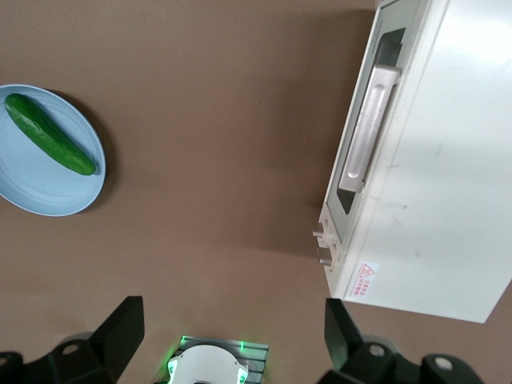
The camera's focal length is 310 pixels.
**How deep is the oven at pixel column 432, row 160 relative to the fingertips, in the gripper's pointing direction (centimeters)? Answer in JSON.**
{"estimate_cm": 16.6}

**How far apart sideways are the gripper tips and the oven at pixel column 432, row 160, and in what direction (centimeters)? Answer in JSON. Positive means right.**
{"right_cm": 18.4}

